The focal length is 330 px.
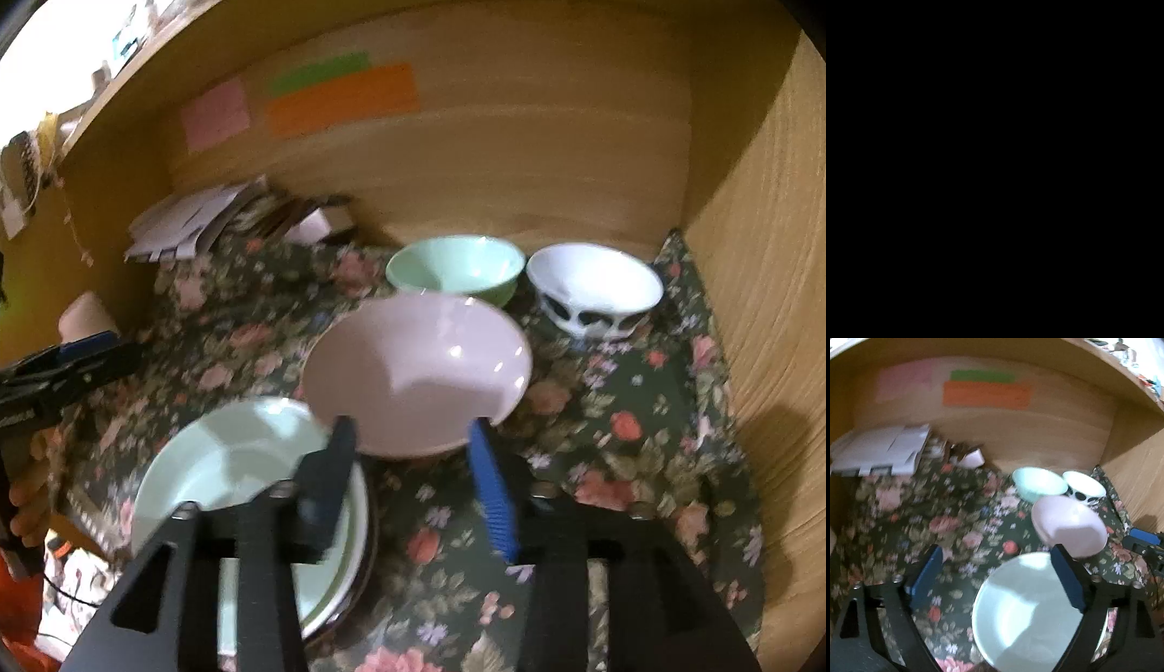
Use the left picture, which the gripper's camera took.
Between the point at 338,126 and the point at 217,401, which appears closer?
the point at 217,401

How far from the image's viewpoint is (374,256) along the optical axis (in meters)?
0.392

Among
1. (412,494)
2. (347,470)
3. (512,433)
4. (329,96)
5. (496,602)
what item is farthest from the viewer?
(329,96)

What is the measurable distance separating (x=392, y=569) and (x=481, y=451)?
0.121 m

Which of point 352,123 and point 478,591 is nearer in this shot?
point 478,591

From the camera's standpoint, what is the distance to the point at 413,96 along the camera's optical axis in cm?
30.6

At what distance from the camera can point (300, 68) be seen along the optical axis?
0.297 m

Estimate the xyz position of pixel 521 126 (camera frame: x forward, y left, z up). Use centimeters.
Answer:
(29.8, -11.8, 22.9)

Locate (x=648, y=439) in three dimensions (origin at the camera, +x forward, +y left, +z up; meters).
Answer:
(0.198, -0.178, -0.077)

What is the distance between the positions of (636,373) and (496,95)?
0.311m

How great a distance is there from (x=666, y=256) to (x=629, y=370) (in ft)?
0.594

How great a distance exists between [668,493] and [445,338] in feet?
0.716

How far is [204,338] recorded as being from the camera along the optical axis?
38.7 cm

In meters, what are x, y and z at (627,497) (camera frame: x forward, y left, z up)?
(0.167, -0.141, -0.104)

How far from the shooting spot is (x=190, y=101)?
336mm

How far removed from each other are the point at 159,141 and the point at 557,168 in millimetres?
639

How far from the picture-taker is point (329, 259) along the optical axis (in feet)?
1.245

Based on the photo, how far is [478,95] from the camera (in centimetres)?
28.7

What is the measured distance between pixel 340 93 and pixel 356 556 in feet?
1.463

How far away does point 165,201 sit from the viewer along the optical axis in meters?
0.444

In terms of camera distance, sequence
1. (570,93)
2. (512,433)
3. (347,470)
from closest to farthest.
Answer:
(347,470) → (512,433) → (570,93)

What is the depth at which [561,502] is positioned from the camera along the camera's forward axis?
69mm

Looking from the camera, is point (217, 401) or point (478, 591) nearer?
point (478, 591)
